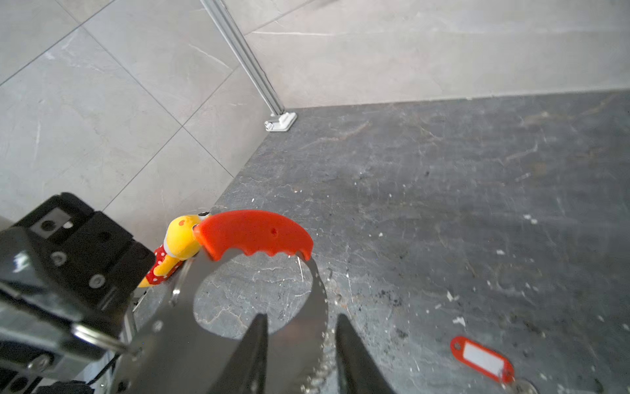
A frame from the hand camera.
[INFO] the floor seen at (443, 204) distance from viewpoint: 31.8 centimeters
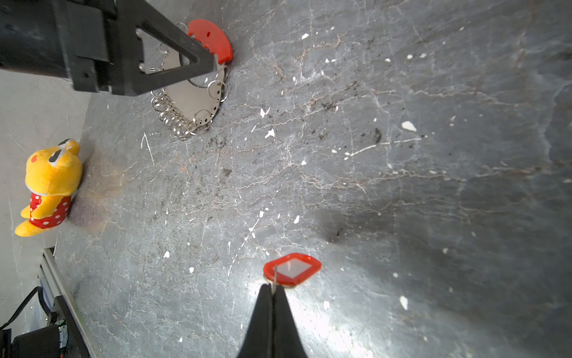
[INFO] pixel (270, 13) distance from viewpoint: 21.4 centimeters
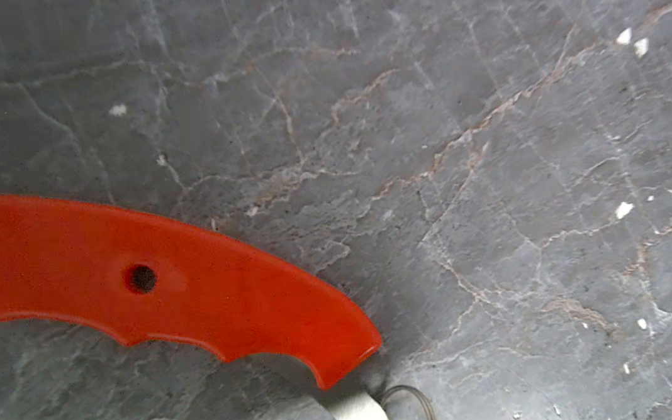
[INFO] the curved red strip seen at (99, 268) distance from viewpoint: 11.5 centimeters
